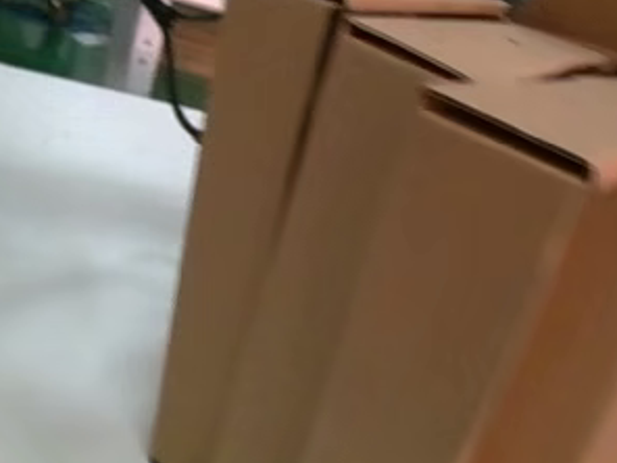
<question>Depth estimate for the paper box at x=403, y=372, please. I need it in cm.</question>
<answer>The distance between the lens and the paper box at x=403, y=372 is 22.2 centimetres.</answer>
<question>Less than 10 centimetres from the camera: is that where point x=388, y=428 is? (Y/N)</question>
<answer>N</answer>
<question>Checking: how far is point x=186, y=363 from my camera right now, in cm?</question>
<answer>Point x=186, y=363 sits 36.2 centimetres from the camera.</answer>
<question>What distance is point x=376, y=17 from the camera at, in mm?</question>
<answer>Point x=376, y=17 has a depth from the camera of 283 millimetres.</answer>
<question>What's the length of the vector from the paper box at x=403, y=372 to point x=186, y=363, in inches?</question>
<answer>The estimated distance from point x=186, y=363 to the paper box at x=403, y=372 is 6.4 inches.</answer>
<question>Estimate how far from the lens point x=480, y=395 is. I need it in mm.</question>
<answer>Point x=480, y=395 sits 205 millimetres from the camera.</answer>
